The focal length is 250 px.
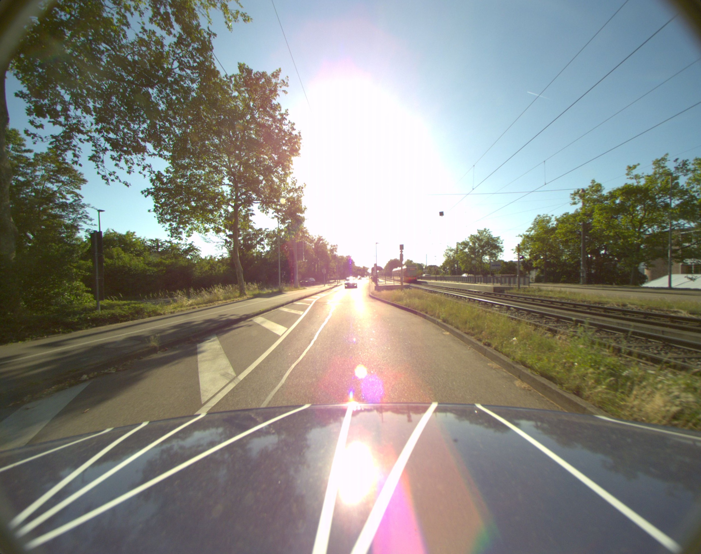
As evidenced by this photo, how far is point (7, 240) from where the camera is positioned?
635 centimetres

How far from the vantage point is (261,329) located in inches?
335

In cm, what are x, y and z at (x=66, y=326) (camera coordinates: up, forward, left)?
(-133, 704, 817)

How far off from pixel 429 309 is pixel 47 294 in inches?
495

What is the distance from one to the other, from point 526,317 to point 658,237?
3076 centimetres

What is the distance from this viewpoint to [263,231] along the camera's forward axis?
142 ft

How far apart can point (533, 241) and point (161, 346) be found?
159ft

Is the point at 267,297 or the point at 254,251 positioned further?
the point at 254,251

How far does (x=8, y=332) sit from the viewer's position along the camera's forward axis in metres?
6.06

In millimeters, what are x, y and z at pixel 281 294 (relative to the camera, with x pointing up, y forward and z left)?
(-1392, 22359, 6395)

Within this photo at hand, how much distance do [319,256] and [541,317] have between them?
6644 centimetres

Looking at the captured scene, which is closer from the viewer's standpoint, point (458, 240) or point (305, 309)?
point (305, 309)

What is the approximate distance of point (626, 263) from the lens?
3048 centimetres

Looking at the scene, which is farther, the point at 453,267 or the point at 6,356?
the point at 453,267

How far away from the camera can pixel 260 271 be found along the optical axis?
44505 millimetres

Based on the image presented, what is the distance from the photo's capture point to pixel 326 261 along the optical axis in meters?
73.8

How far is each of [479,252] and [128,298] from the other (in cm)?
6210

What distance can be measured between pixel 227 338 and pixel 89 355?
2.88 metres

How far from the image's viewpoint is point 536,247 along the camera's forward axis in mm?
36921

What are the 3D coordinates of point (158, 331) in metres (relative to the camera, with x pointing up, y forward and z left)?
(-1.65, 7.88, 6.19)

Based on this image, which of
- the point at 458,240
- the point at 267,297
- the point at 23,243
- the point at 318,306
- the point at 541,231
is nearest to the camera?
the point at 23,243

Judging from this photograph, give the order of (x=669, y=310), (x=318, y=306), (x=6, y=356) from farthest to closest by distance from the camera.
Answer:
1. (x=318, y=306)
2. (x=669, y=310)
3. (x=6, y=356)

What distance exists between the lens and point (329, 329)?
814 cm
